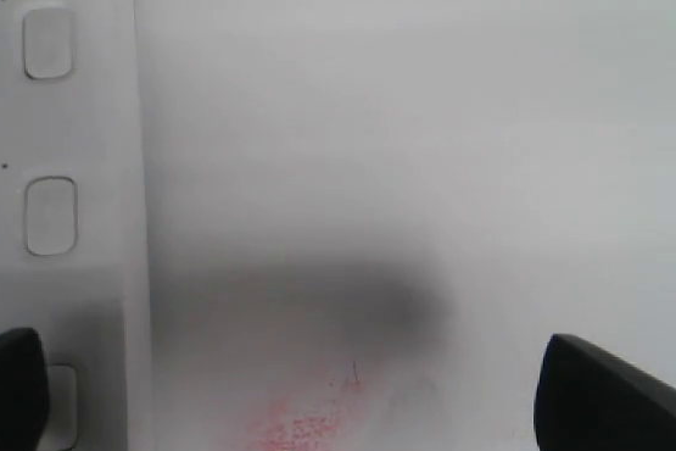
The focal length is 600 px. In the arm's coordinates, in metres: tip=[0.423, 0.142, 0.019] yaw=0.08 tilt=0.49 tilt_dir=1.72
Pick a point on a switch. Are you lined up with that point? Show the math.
Switch: at (51, 196)
Spot straight below the gripper: (292, 386)
Error right in the picture ≈ -0.054 m
Error up in the picture ≈ 0.043 m
Picture right, in the arm's axes = (cos(yaw), sin(yaw)) = (cos(0.08), sin(0.08)) = (0.997, 0.080)
Picture up, in the arm's axes = (-sin(yaw), cos(yaw)) = (-0.080, 0.997)
Move = error right · picture right + error up · picture up = -0.054 · (0.997, 0.080) + 0.043 · (-0.080, 0.997) = (-0.057, 0.039) m
Goal = tip + move = (0.423, 0.142) + (-0.057, 0.039) = (0.366, 0.181) m
Length of the move = √((-0.057)² + 0.039²) = 0.069 m
Lined up (within 0.02 m)? 0.069 ≥ 0.02, so no
